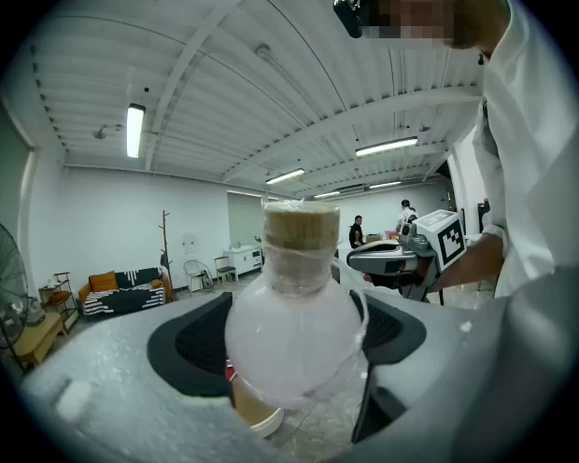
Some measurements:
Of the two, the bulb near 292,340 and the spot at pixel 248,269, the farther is the spot at pixel 248,269.
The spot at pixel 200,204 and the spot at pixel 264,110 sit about 2.80 m from each other.
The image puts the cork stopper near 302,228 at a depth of 0.07 m.
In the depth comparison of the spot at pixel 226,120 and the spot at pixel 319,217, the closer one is the spot at pixel 319,217.
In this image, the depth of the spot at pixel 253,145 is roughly 2.45 m.
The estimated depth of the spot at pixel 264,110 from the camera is 1.59 m.
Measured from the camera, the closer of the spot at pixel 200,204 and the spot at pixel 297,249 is the spot at pixel 297,249.
